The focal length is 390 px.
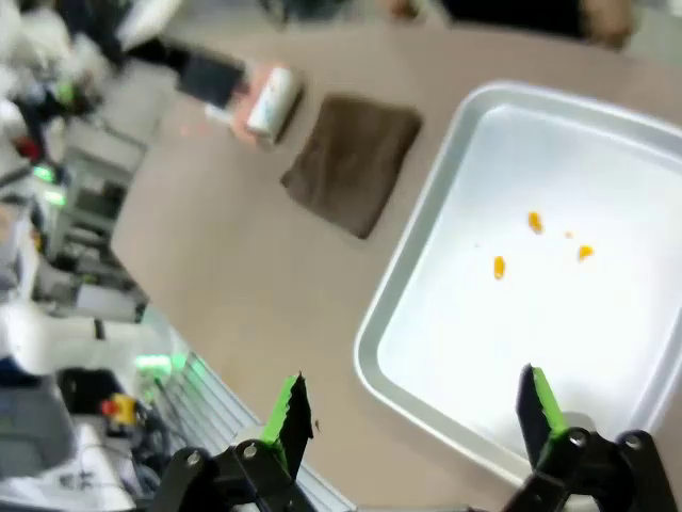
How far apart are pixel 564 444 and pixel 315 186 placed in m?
0.45

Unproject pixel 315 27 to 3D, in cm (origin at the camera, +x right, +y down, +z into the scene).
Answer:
(-3.3, -42.3, 59.5)

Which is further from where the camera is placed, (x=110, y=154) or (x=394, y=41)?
(x=110, y=154)

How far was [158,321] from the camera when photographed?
2.833ft

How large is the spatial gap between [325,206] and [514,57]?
0.30 metres

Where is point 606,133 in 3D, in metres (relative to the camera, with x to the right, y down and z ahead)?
(0.271, -0.133, 0.304)

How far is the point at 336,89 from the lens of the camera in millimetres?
528

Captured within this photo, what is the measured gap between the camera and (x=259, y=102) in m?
0.53

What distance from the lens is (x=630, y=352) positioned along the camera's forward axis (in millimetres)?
262

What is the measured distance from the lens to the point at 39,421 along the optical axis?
2.71m

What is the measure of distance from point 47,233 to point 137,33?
1.22 m

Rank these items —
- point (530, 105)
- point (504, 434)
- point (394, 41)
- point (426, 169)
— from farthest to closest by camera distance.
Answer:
1. point (394, 41)
2. point (426, 169)
3. point (530, 105)
4. point (504, 434)

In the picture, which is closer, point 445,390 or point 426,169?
point 445,390

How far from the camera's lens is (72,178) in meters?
1.73

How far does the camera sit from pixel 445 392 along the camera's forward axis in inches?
13.92

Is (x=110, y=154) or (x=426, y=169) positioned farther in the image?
(x=110, y=154)

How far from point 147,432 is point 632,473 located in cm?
97.3

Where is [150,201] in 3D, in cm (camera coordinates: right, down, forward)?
(-40.2, -14.6, 77.8)

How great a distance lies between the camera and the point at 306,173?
505 mm

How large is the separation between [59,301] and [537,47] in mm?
2504

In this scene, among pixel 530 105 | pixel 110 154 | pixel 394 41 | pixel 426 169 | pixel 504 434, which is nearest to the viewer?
pixel 504 434

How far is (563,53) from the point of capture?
341mm

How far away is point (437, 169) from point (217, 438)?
623 mm
